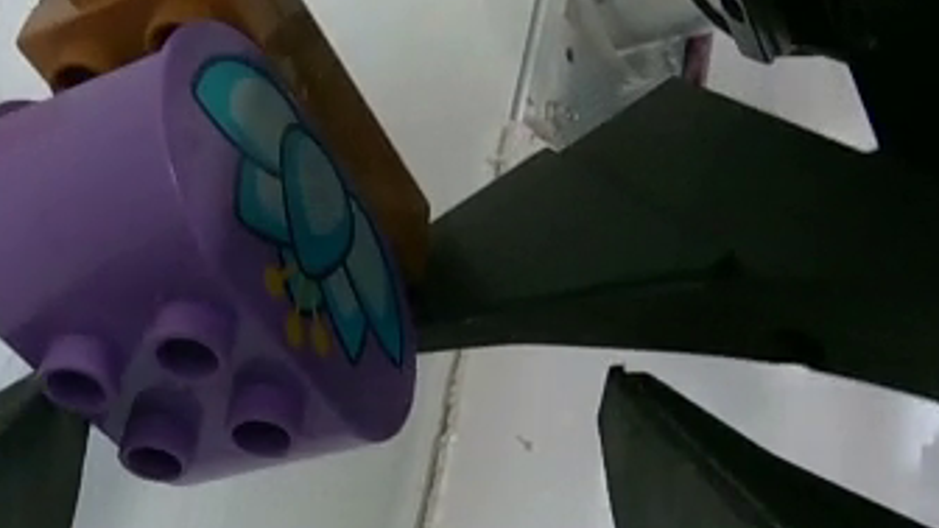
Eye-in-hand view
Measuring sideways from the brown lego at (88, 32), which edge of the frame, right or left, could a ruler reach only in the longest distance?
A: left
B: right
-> B
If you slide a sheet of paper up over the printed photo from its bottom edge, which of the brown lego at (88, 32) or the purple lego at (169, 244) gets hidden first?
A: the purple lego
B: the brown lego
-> A
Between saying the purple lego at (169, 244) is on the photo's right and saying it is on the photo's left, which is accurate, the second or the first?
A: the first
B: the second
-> B
